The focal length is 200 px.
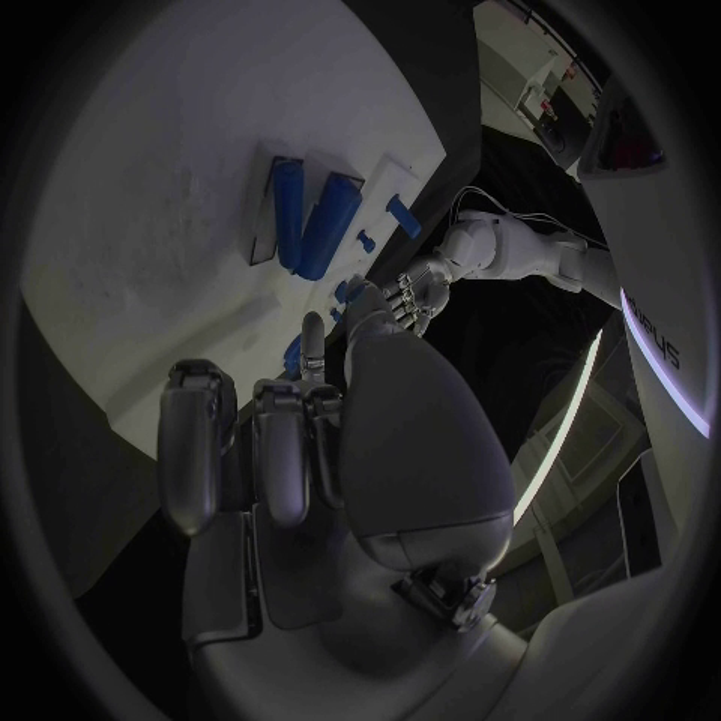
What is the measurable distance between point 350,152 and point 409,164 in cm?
10.1

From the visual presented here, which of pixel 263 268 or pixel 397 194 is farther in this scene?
pixel 397 194

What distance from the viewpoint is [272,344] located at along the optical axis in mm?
234

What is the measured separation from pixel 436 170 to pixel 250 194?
0.903 ft

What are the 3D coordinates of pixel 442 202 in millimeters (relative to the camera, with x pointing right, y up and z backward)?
(201, 293, -388)

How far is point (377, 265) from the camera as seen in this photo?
0.38m

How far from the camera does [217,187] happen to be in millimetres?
65

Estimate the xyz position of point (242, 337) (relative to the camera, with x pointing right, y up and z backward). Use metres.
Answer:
(-0.093, 0.015, -0.149)

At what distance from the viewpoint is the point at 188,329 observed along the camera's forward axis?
0.10 m

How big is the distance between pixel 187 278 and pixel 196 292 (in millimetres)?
12

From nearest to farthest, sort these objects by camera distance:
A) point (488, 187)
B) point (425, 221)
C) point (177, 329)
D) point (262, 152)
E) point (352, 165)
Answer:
point (262, 152) → point (177, 329) → point (352, 165) → point (425, 221) → point (488, 187)

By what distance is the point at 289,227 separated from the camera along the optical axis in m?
0.09

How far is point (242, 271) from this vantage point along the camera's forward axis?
0.383 ft

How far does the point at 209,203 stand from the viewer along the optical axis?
0.07 meters

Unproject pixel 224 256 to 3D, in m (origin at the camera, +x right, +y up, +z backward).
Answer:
(-0.076, 0.048, -0.096)

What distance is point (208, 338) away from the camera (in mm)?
120

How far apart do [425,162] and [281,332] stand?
24.8 centimetres

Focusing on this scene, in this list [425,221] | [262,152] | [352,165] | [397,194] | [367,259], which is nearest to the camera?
[262,152]

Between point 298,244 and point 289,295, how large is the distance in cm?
9.6

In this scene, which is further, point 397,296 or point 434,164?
point 397,296

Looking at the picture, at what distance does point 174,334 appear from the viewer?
0.10m

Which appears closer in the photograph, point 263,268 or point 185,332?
point 185,332

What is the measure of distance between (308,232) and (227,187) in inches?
2.15
